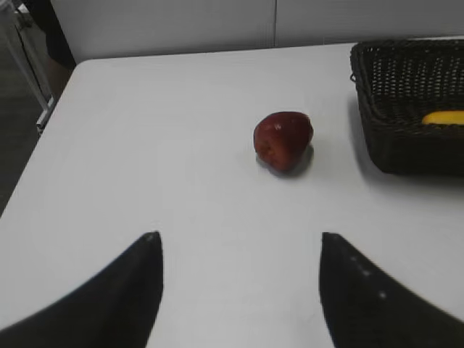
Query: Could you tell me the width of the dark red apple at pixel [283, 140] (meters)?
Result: 0.067
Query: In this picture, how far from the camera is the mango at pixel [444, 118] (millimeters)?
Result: 460
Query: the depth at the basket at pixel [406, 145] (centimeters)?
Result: 40.5
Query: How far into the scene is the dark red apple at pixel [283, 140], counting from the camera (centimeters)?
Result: 42.6
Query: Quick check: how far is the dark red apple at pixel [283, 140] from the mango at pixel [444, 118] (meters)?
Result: 0.215
